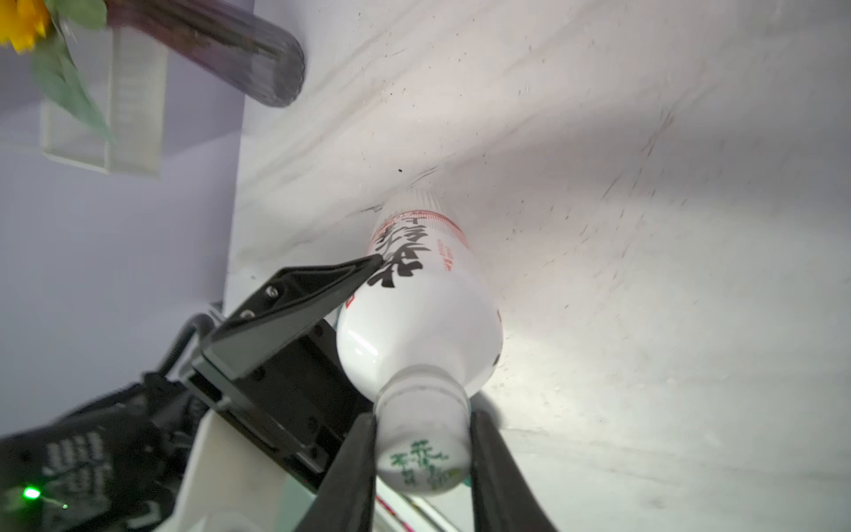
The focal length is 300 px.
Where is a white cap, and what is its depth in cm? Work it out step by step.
Pixel: (423, 457)
Opposite edges: (376, 430), (469, 430)
Apparent size = 469 - 376 = 93 px
Real size ≈ 2.6 cm
Distance from the camera = focal length · real size / apparent size = 300 · 2.6 / 93 = 8.4 cm
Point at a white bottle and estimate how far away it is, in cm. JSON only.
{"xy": [421, 324], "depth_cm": 11.5}
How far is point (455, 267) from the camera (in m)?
0.127
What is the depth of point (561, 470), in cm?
24.3
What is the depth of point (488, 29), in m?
0.274
